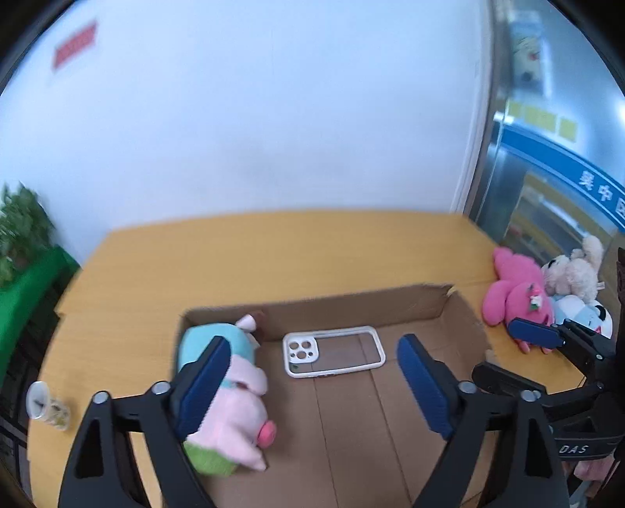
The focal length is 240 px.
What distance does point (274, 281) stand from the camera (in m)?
0.480

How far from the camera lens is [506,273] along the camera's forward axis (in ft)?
1.426

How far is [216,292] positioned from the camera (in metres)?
0.445

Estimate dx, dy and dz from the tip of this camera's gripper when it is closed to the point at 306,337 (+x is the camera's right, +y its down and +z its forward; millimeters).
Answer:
(-10, 69, 232)

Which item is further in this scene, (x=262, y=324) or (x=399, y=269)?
(x=399, y=269)

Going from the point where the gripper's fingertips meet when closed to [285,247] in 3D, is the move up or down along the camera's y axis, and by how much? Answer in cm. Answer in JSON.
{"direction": "up", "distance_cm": 9.0}

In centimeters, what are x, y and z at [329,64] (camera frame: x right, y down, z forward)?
(4.5, -56.0, 47.3)

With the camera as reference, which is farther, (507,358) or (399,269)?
(399,269)

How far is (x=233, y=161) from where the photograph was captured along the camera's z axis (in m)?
0.614

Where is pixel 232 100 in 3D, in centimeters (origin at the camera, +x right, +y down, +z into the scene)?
(-21.5, -45.6, 49.9)

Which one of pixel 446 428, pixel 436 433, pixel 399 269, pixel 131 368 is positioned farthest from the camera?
pixel 399 269

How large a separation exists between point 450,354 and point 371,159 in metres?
0.601

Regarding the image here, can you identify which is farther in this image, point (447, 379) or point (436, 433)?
point (436, 433)

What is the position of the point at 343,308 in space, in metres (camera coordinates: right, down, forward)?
(0.047, 0.059, 0.365)

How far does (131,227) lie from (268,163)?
523 millimetres

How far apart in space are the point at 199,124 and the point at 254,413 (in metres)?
0.680

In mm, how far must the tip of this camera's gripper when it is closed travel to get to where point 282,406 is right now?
212

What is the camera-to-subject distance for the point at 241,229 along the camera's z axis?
631 millimetres

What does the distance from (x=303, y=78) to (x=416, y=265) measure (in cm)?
57.8

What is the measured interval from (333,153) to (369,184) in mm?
166

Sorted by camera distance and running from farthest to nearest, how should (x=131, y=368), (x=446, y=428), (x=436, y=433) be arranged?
(x=131, y=368) → (x=436, y=433) → (x=446, y=428)

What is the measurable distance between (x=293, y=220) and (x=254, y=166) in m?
0.200

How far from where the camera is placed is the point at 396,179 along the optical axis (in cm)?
74.3

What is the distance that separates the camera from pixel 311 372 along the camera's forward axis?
31.7cm

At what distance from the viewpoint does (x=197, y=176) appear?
0.617 metres

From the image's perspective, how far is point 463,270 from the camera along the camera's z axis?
0.545 meters

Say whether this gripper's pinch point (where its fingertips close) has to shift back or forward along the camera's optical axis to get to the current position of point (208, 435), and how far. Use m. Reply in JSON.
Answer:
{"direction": "forward", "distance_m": 0.044}
